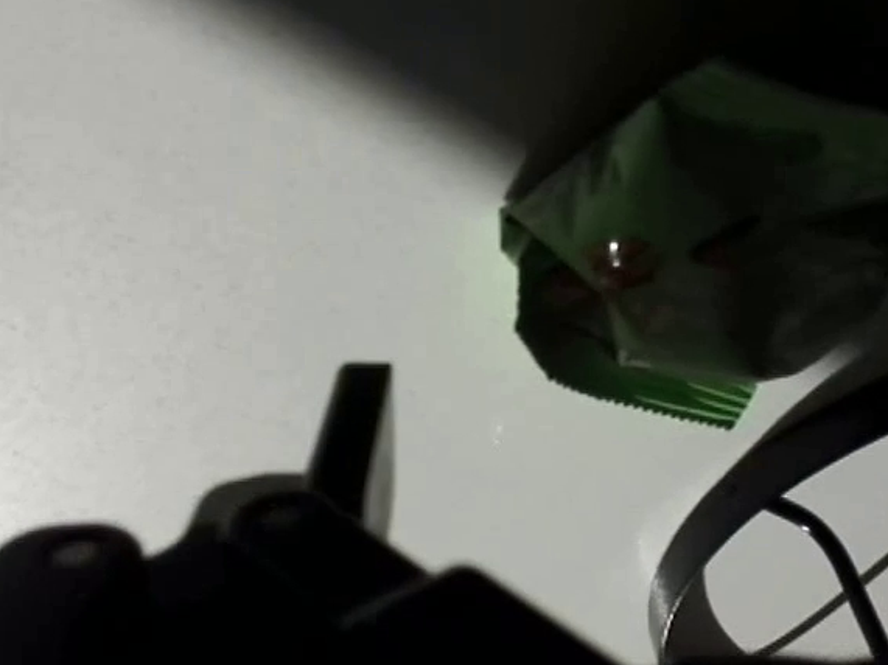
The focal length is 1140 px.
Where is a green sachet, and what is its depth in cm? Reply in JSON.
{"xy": [706, 241], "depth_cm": 20.1}
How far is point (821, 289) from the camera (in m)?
0.229
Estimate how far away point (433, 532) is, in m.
0.296
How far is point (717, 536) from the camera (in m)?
0.293
